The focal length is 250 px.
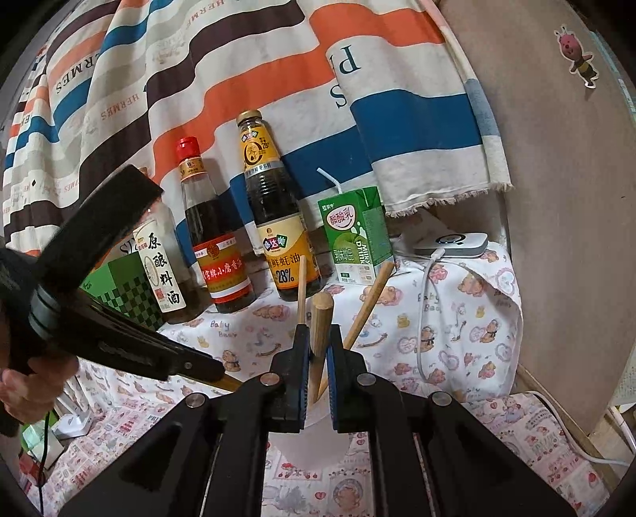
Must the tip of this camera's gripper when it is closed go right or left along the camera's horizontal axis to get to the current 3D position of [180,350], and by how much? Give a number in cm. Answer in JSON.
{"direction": "left", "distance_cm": 9.5}

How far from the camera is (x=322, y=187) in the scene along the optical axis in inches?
12.22

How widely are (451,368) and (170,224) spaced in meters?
0.452

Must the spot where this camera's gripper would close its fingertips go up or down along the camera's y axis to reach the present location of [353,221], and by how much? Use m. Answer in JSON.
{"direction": "up", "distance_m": 0.087}

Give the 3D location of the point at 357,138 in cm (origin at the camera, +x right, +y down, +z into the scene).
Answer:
(5.0, -16.6, 28.1)

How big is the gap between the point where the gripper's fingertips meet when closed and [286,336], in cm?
17.2

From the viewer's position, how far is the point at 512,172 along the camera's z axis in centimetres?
18.3

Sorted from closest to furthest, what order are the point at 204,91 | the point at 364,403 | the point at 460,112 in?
the point at 364,403 < the point at 460,112 < the point at 204,91

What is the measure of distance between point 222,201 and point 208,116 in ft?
0.432

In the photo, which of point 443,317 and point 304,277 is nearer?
point 304,277

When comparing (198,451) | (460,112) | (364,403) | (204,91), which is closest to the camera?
(198,451)

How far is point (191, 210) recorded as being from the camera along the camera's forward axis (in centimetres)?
29.5

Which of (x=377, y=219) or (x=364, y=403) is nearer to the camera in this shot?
(x=364, y=403)

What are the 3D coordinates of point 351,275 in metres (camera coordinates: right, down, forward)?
(0.040, 0.008, 0.291)

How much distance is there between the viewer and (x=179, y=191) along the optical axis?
1.016ft

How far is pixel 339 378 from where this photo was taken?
83 millimetres

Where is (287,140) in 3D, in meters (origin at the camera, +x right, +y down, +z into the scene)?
(-0.040, -0.165, 0.285)

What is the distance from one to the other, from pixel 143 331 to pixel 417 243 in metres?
0.334

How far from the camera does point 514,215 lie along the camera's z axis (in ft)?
0.681

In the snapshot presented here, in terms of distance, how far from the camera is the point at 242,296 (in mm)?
323

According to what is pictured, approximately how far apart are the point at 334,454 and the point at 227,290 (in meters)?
0.240

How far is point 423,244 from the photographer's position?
0.996 feet

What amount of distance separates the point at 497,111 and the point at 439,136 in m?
0.080

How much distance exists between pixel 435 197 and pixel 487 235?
138 millimetres

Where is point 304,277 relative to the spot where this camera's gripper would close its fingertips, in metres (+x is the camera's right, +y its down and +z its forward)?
(-0.013, -0.028, 0.071)

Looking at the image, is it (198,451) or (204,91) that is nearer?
(198,451)

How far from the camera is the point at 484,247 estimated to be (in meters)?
0.250
